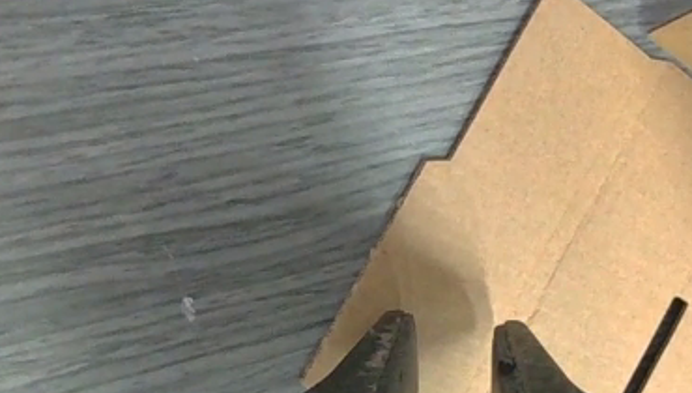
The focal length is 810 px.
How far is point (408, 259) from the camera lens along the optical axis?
150mm

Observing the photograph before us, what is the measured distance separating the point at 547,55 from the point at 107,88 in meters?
0.076

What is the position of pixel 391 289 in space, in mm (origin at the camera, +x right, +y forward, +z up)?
(9, 150, -17)

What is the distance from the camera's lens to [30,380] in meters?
0.134

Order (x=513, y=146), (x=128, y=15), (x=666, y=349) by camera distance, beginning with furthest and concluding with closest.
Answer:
(x=666, y=349)
(x=513, y=146)
(x=128, y=15)

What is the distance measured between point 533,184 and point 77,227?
3.19 inches

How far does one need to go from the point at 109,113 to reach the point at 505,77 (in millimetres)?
68

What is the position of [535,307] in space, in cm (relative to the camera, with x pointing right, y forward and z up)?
(3.9, 16.0, -2.3)

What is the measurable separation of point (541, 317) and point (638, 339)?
26 millimetres

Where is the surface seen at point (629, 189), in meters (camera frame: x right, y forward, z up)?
(0.058, 0.160, 0.001)

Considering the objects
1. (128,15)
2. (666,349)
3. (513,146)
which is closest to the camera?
(128,15)

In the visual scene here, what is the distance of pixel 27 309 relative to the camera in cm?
13.2

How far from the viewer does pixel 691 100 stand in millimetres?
160

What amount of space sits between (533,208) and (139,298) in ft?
0.242

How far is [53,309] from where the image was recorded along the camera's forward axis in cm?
13.3

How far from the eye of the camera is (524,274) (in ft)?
0.518

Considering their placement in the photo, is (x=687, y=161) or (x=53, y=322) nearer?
(x=53, y=322)

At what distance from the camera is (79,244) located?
0.433 feet

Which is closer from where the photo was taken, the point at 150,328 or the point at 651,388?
the point at 150,328

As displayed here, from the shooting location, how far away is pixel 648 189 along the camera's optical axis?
0.530 feet

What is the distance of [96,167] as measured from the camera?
130 mm

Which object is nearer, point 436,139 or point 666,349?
point 436,139
